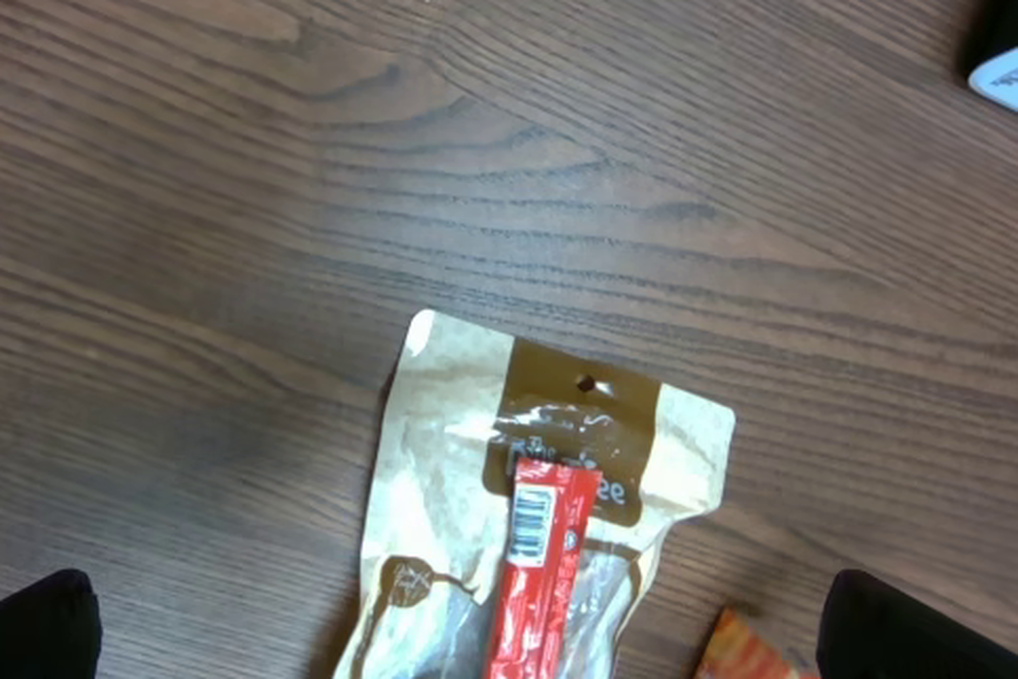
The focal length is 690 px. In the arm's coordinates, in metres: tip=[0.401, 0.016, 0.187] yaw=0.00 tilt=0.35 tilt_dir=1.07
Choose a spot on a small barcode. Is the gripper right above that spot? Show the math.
Small barcode: at (532, 515)
Going straight down, the gripper lands at: (366, 378)
Offset right in the picture ≈ 0.060 m
Offset up in the picture ≈ -0.048 m
Picture right, in the arm's axes = (cos(yaw), sin(yaw)) = (cos(0.00), sin(0.00)) = (1.000, 0.000)
Picture up, in the arm's axes = (-sin(yaw), cos(yaw)) = (0.000, 1.000)
Move = offset right × picture right + offset up × picture up = 0.060 × (1.000, 0.000) + (-0.048) × (0.000, 1.000) = (0.060, -0.048) m
Goal = tip + move = (0.401, 0.016) + (0.060, -0.048) = (0.461, -0.032) m
Distance to move = √(0.060² + (-0.048)²) = 0.077 m
Lined up (within 0.02 m)? 0.077 ≥ 0.02, so no
